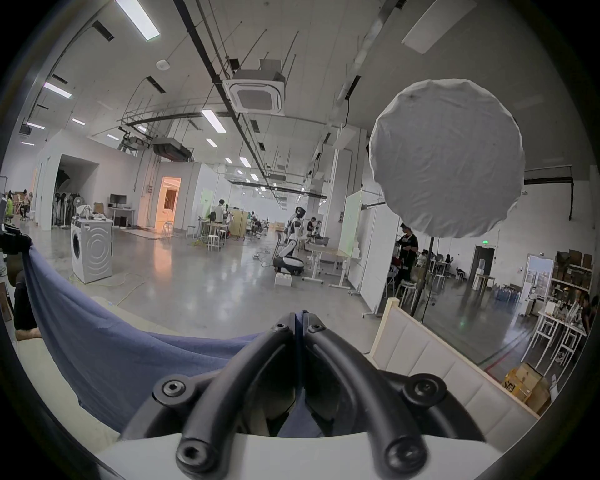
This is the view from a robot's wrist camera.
Need the camera-distance difference: the spot at pixel (304, 290) minus the spot at pixel (165, 279). Answer: 0.87 metres.
Of the spot at pixel (304, 142) and the spot at pixel (368, 277), which has the smaller depth? Answer: The spot at pixel (368, 277).
Is the spot at pixel (445, 225) farther from the camera than the spot at pixel (270, 174), or is it the other way around? Answer: The spot at pixel (270, 174).
